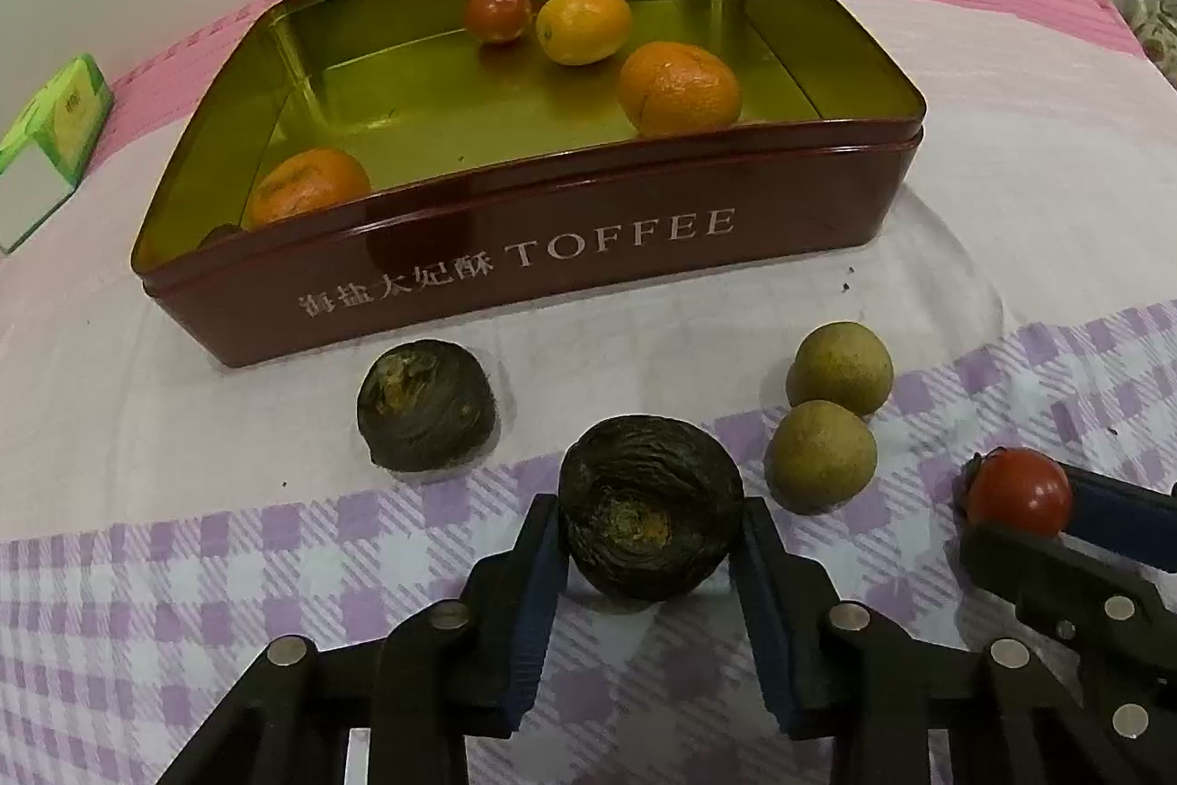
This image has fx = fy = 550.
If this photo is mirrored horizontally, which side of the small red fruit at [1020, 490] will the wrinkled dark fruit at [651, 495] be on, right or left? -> right
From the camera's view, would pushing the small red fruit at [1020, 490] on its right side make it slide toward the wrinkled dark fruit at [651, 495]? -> yes
